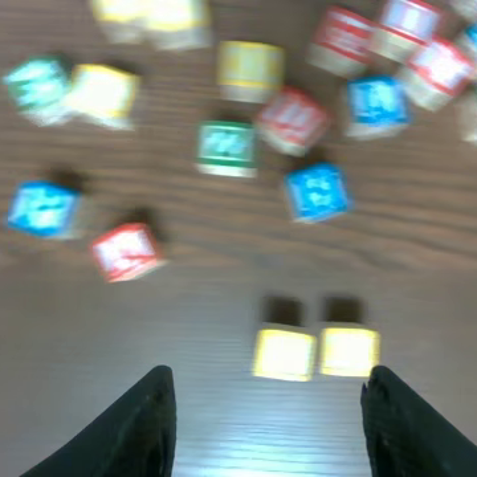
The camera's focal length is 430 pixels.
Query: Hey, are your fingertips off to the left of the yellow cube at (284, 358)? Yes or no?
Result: Yes.
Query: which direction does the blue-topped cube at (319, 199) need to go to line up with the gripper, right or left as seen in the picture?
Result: Left.
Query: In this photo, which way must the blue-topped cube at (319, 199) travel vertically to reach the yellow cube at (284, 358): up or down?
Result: Down.
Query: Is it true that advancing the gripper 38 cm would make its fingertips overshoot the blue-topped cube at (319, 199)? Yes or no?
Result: Yes.
